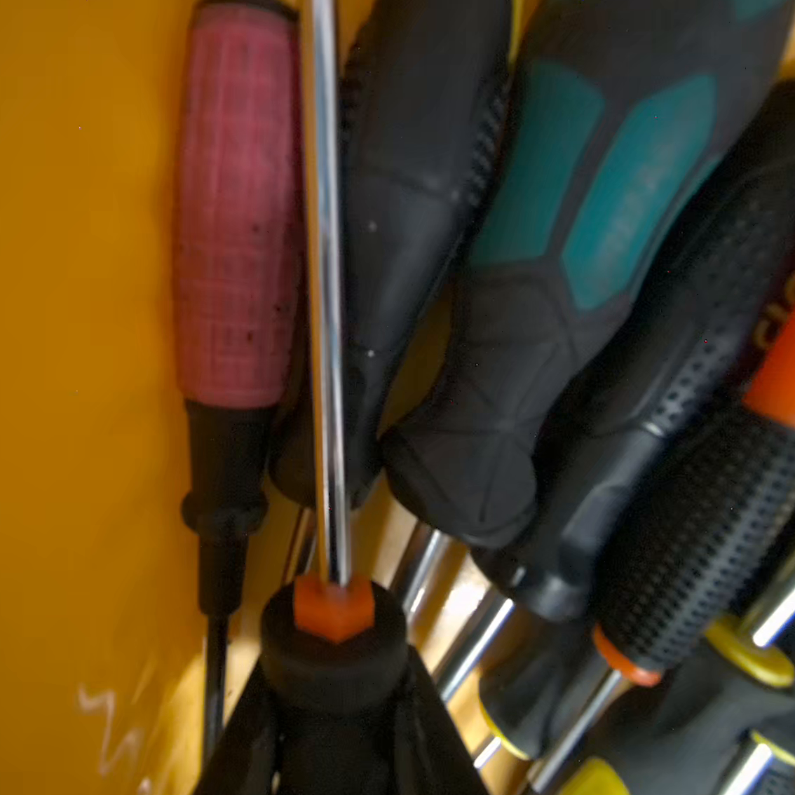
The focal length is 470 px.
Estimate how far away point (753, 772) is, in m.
0.087
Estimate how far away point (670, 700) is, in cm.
8.9
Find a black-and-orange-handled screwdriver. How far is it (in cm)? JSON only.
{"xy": [236, 212], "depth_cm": 6.8}
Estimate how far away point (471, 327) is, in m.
0.073
